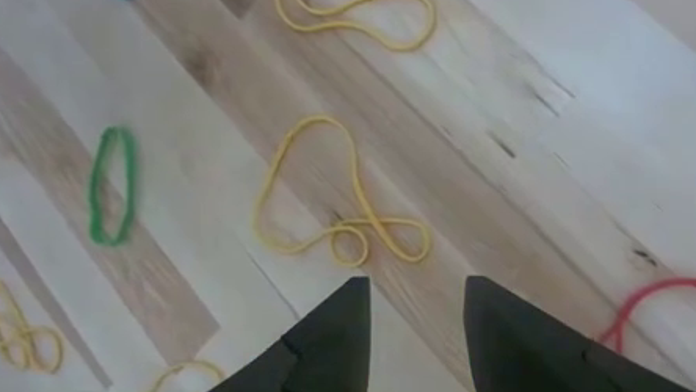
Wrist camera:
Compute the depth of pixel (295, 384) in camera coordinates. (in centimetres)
6.1 centimetres
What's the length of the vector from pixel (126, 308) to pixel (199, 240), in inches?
2.8 inches
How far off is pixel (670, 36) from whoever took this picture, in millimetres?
210 millimetres
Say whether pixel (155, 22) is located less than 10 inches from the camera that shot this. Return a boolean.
false
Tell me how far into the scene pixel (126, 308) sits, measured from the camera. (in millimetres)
323 millimetres
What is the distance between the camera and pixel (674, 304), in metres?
0.209 metres
